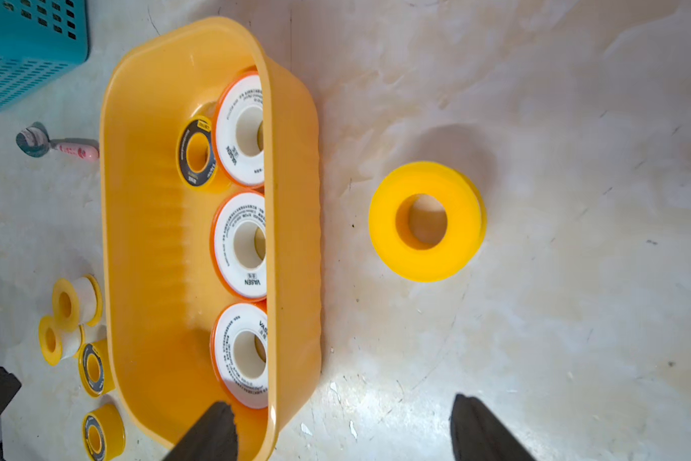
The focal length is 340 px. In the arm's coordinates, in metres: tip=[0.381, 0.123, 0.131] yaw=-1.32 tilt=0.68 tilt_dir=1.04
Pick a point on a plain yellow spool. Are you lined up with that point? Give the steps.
Plain yellow spool: pixel (427, 221)
Where the gripper would land, going straight down: (449, 322)
Error right in the image ≈ -0.013 m
Error up in the image ≈ 0.055 m
Image right, in the arm's axes = (cos(yaw), sin(yaw)) = (cos(-1.32), sin(-1.32)) = (0.248, -0.969)
Image up, in the arm's axes = (-sin(yaw), cos(yaw)) = (0.969, 0.248)
Move = error right × image right + error up × image up = -0.013 × (0.248, -0.969) + 0.055 × (0.969, 0.248) = (0.050, 0.026) m
Goal = tip + move = (0.381, 0.123) + (0.050, 0.026) = (0.431, 0.149) m
Length of the move = √(0.050² + 0.026²) = 0.056 m
Lined up (within 0.02 m)? 0.056 ≥ 0.02, so no
